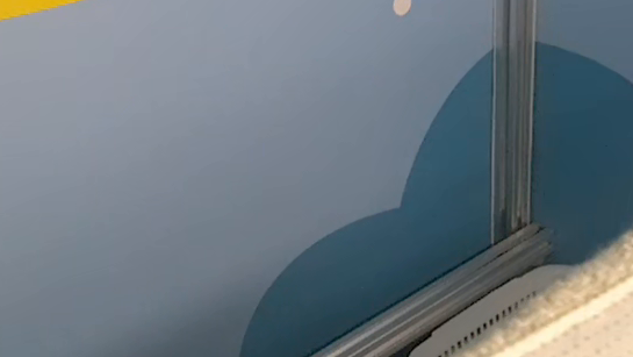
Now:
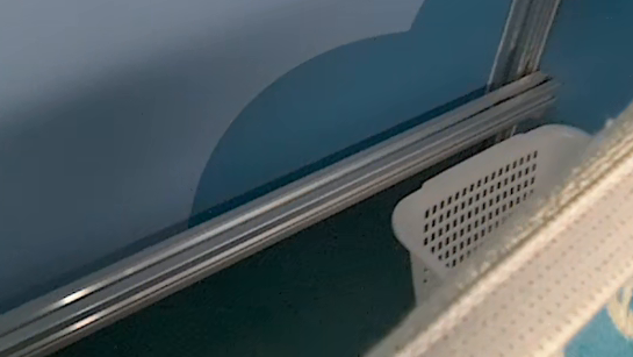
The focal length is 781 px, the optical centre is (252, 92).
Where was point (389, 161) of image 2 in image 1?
[405, 320]
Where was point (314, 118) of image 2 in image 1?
[334, 303]
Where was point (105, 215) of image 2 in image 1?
out of view
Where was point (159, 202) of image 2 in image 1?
out of view
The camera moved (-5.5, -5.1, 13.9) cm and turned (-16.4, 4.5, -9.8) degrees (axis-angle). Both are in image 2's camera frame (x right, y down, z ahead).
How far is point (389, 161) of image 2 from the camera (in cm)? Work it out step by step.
Match in image 1: (405, 320)
Lens distortion: small, but non-square pixels can throw off triangulation
Depth by eye ≈ 76.2 cm
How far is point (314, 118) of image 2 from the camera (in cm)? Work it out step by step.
Match in image 1: (334, 303)
Lens distortion: small, but non-square pixels can throw off triangulation
Depth by eye ≈ 75.3 cm
